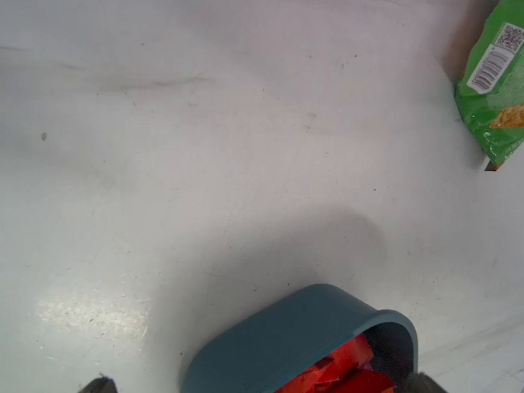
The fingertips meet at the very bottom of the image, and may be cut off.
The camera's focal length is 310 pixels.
offset fingertips→the white barcode label located at (499,55), gripper frame, all three axes
Give it in inches. Positive means right and up and forward. 7.0, 3.3, 6.8
Give the two-axis move, ignoring depth, that centers the gripper on the green snack packet located at (508,87). Give it in inches. Count right and up as positive. 7.4, 2.5
How far must I push the gripper forward so the fingertips line up with the green snack packet located at (508,87) in inches? 6.7
